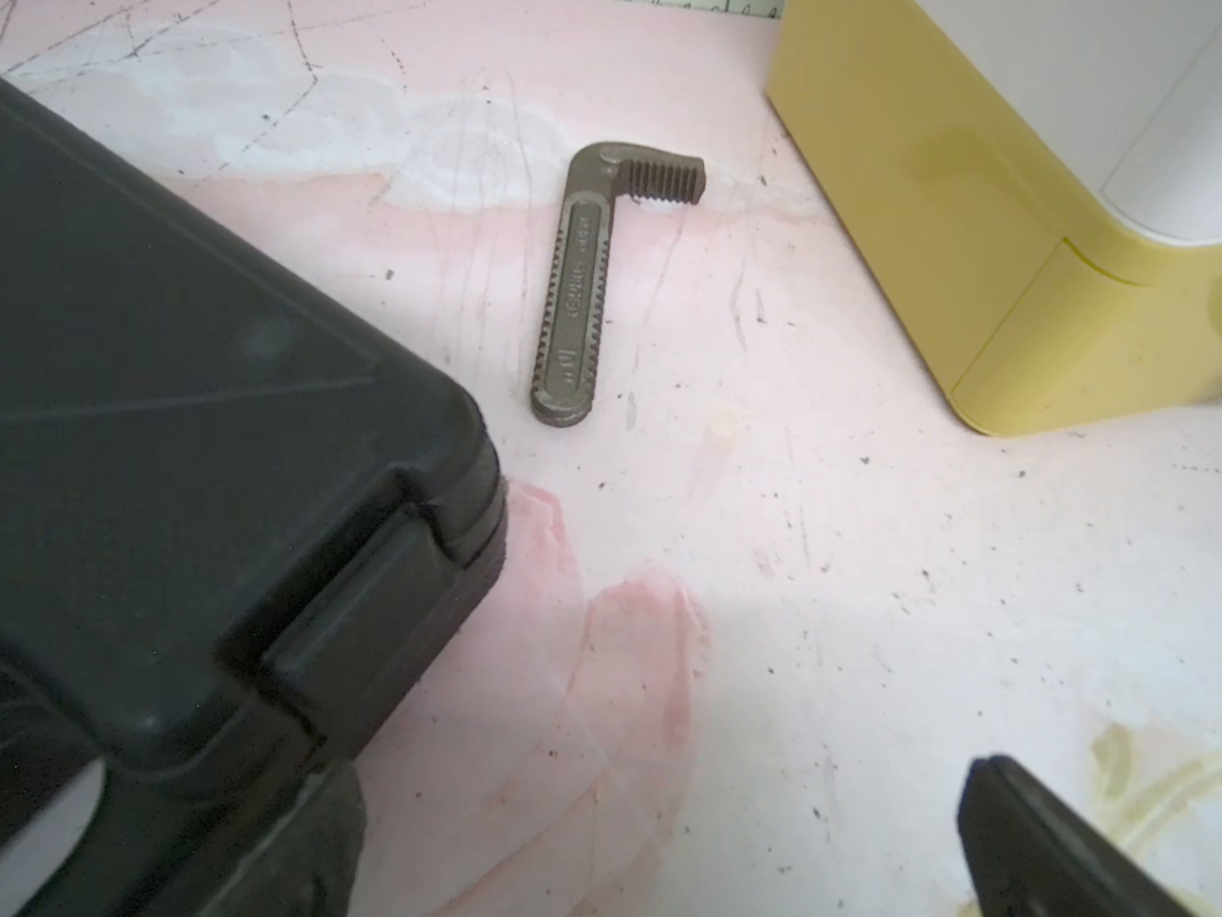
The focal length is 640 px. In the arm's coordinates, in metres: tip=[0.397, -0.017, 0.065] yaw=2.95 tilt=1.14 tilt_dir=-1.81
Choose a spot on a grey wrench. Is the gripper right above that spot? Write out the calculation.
Grey wrench: at (613, 170)
Where the gripper would land: (639, 847)
Gap right in the picture ≈ -0.014 m
Gap up in the picture ≈ 0.200 m
Picture right, in the arm's axes = (cos(yaw), sin(yaw)) = (cos(2.95), sin(2.95)) = (-0.982, 0.190)
Picture up, in the arm's axes = (-sin(yaw), cos(yaw)) = (-0.190, -0.982)
Move = gap right × picture right + gap up × picture up = -0.014 × (-0.982, 0.190) + 0.200 × (-0.190, -0.982) = (-0.024, -0.199) m
New position = tip + move = (0.397, -0.017) + (-0.024, -0.199) = (0.373, -0.216) m
Distance to move = √((-0.024)² + (-0.199)²) = 0.200 m
Lined up (within 0.02 m)? 0.200 ≥ 0.02, so no
